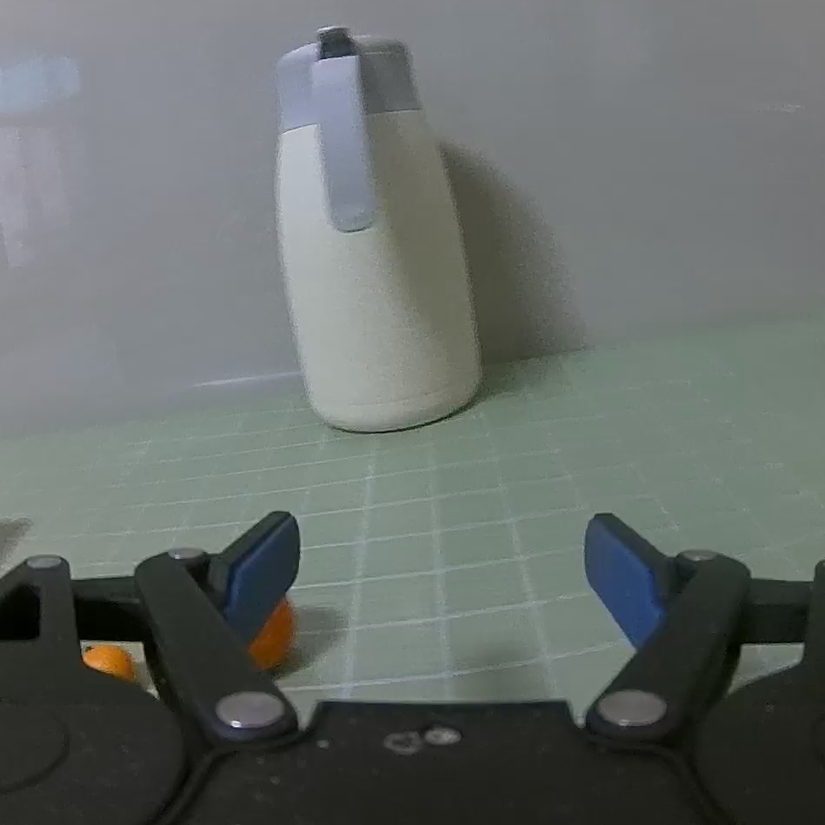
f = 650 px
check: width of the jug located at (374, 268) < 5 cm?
Nope
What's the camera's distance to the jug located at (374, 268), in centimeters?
40.3
